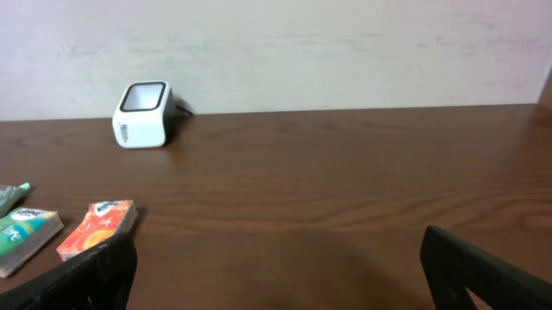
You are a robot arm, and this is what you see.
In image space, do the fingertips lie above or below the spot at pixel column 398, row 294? above
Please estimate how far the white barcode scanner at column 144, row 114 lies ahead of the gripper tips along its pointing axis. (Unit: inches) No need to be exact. 15 inches
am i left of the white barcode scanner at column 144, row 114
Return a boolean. false
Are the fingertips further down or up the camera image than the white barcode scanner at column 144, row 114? down
